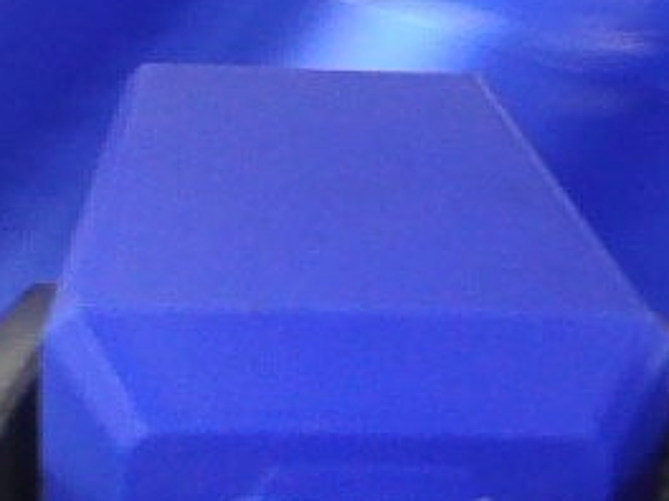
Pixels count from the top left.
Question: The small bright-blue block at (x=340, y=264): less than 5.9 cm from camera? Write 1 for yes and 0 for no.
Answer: 0

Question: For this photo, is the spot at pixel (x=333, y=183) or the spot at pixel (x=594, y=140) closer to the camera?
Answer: The spot at pixel (x=333, y=183)

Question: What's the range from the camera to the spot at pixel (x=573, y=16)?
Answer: About 49.2 cm

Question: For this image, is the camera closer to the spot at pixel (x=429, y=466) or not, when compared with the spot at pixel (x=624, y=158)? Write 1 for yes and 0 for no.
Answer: 1

